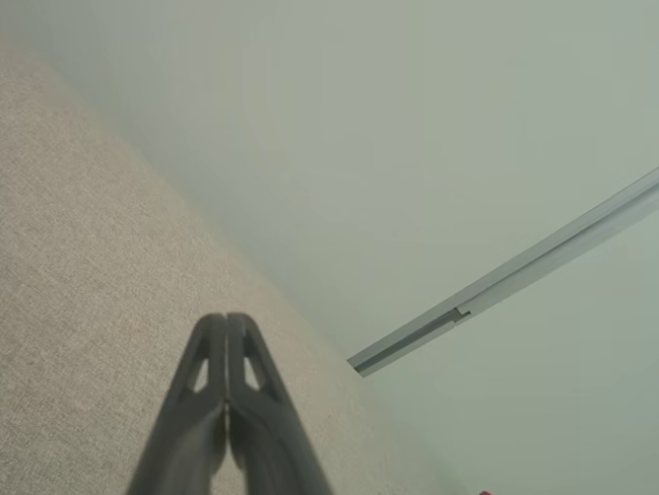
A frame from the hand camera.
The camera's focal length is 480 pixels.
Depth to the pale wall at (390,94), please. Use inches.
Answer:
30.7in.
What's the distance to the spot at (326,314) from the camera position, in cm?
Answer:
94.2cm.
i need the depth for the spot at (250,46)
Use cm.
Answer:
72.3cm.
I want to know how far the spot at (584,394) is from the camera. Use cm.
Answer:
107.5cm.
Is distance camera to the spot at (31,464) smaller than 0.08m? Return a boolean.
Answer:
False
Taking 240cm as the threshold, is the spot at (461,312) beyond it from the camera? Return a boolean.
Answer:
False
